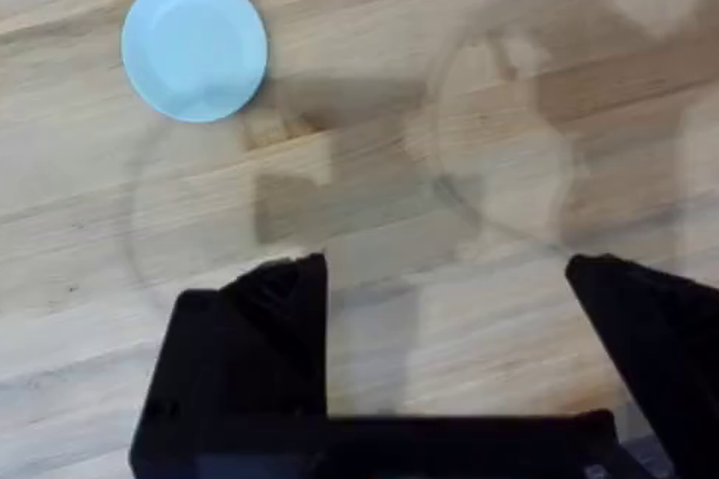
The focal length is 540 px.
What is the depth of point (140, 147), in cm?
44.5
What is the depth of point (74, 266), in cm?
45.7
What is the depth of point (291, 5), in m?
0.435
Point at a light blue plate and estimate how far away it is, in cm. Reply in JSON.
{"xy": [194, 47], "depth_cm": 43.1}
